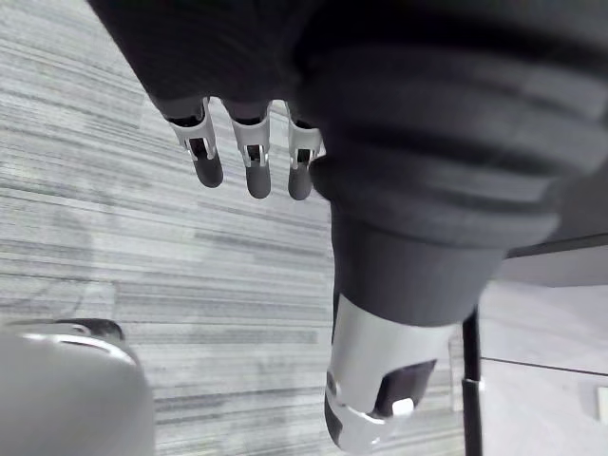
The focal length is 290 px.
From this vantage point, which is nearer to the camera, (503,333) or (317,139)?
(317,139)

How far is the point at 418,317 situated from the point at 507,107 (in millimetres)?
41

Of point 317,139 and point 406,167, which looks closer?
point 406,167

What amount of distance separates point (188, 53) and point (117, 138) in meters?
0.628

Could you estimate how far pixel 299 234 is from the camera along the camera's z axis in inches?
29.30

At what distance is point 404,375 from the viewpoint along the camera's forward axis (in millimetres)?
69

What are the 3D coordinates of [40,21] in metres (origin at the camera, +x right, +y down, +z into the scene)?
(-0.515, -0.408, 0.526)

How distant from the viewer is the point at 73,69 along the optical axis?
544 mm

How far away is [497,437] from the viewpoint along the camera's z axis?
844mm

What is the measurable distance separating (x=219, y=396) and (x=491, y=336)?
832 millimetres

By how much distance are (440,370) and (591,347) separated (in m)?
0.394

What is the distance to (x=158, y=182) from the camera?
587 millimetres

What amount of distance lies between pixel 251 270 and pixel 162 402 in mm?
299

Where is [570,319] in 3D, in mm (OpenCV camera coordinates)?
(694, 224, 755)

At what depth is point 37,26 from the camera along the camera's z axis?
523mm

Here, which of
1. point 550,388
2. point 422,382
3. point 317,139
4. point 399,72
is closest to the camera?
point 399,72

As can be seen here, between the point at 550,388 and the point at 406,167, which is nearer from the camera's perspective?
the point at 406,167

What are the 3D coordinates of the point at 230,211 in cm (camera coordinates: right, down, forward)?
(-18.6, -5.7, 65.8)

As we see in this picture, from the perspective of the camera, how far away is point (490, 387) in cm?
88.7

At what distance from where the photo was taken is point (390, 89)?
0.045 meters

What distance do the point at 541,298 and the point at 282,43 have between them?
1.043m

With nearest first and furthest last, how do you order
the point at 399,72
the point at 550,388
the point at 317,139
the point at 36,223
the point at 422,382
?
1. the point at 399,72
2. the point at 422,382
3. the point at 317,139
4. the point at 36,223
5. the point at 550,388

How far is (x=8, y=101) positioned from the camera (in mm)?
484
